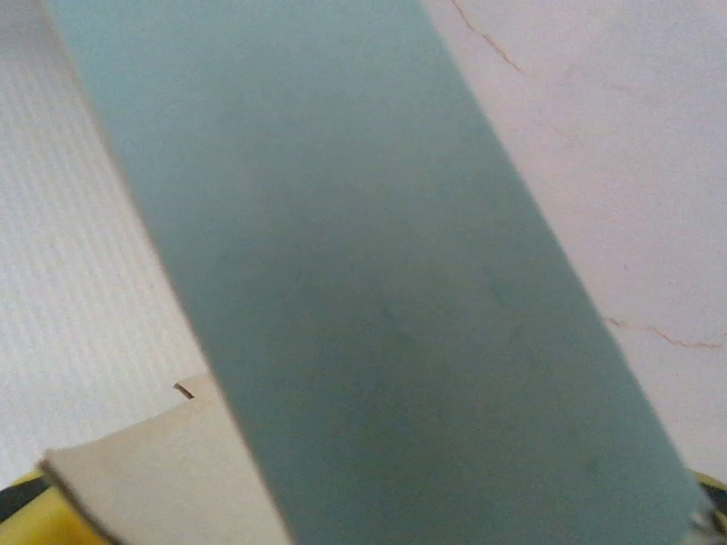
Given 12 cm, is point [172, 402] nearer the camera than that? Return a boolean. False
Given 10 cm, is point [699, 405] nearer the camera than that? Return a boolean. False
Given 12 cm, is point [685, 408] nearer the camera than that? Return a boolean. False
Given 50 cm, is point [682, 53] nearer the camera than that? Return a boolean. True
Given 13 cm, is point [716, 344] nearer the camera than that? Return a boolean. False
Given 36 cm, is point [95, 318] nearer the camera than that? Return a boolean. True
